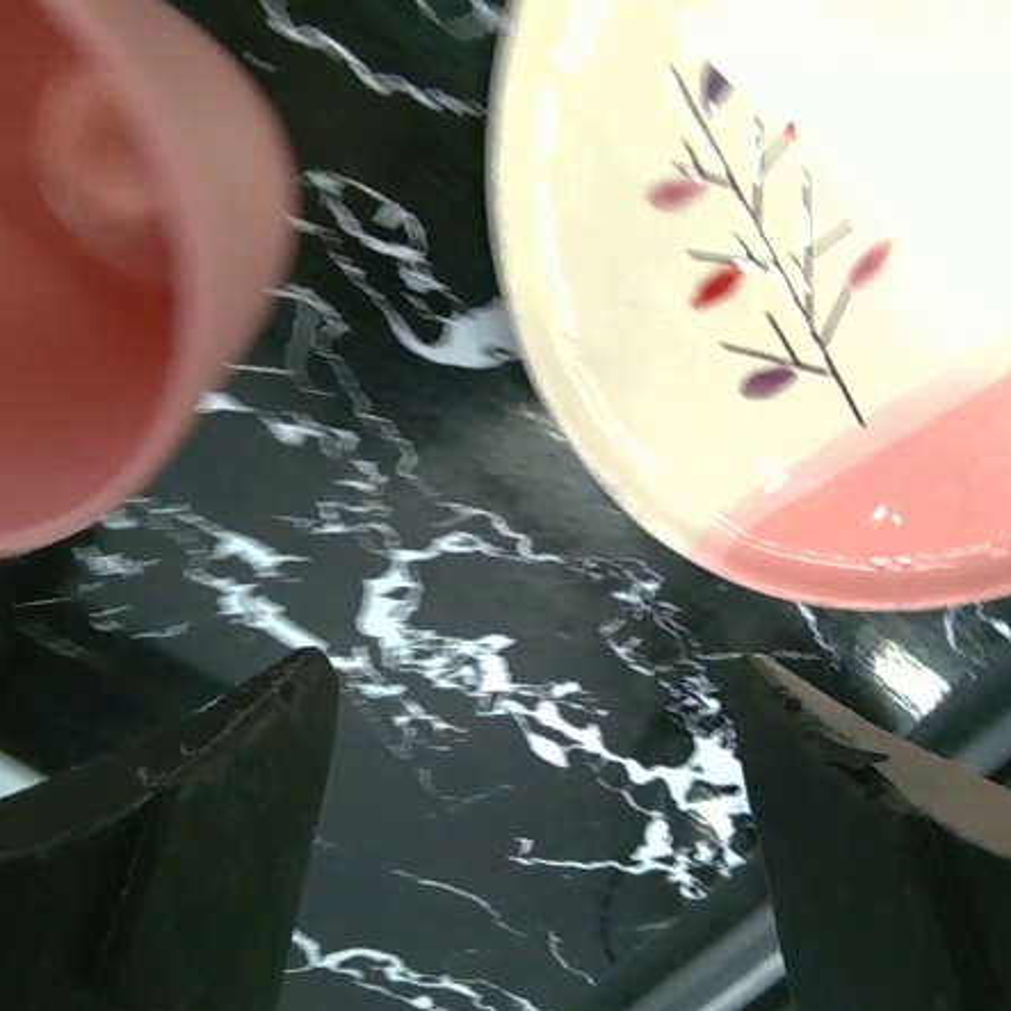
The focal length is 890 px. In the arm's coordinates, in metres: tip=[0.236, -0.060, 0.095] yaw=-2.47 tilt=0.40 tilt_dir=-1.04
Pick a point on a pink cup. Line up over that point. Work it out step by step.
Pink cup: at (55, 188)
Where the gripper would land: (520, 473)
Error right in the picture ≈ -0.098 m
Error up in the picture ≈ 0.069 m
Picture right, in the arm's axes = (cos(yaw), sin(yaw)) = (cos(-2.47), sin(-2.47)) = (-0.783, -0.622)
Picture up, in the arm's axes = (-sin(yaw), cos(yaw)) = (0.622, -0.783)
Move = error right · picture right + error up · picture up = -0.098 · (-0.783, -0.622) + 0.069 · (0.622, -0.783) = (0.120, 0.007) m
New position = tip + move = (0.236, -0.060) + (0.120, 0.007) = (0.356, -0.053) m
Distance to move = √(0.120² + 0.007²) = 0.120 m
Already lined up (within 0.02 m)? 0.120 ≥ 0.02, so no
